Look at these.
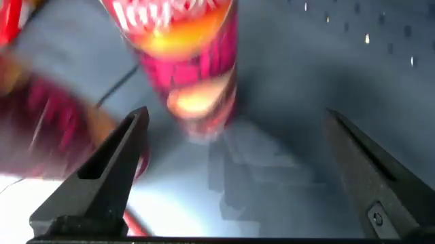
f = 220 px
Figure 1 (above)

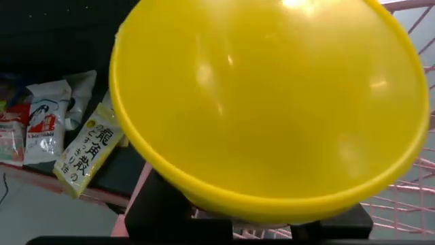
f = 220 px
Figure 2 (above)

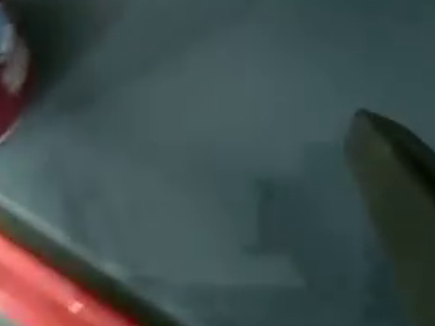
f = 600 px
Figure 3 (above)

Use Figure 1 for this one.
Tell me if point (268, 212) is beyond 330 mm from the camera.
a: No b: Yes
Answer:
a: No
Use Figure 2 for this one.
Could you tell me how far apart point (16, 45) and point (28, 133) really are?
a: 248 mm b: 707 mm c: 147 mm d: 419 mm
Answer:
a: 248 mm
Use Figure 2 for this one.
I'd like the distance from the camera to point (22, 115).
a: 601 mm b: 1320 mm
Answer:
a: 601 mm
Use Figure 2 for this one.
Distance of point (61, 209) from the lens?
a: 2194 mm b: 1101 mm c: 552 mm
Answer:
b: 1101 mm
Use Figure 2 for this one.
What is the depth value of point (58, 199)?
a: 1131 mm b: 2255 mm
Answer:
a: 1131 mm
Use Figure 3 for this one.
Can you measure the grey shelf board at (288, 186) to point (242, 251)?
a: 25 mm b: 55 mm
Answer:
a: 25 mm
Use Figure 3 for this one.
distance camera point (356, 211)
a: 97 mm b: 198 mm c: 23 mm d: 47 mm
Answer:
b: 198 mm
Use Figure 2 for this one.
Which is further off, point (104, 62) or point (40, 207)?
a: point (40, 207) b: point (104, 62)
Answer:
a: point (40, 207)
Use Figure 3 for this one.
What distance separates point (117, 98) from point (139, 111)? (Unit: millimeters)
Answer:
9 mm
